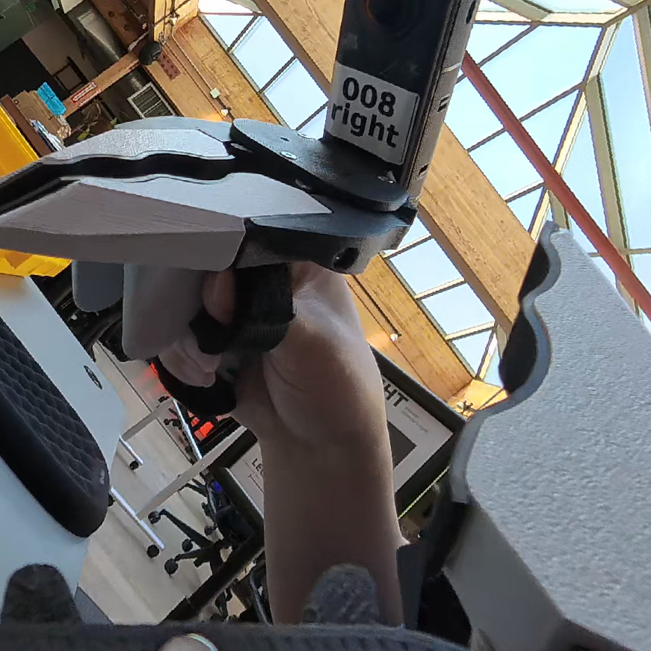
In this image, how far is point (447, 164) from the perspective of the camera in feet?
16.336

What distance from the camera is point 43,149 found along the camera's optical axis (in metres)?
1.625

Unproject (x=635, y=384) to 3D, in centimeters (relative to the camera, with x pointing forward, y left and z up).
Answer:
(9.4, -4.1, -0.7)

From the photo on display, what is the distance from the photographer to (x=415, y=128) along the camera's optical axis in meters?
0.226

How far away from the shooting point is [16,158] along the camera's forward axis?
0.508m

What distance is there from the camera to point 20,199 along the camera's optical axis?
0.124m

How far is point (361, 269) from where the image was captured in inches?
7.61

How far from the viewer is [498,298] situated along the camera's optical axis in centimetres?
514.9

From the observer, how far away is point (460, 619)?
26.2 centimetres

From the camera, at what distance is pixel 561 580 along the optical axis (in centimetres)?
7.0
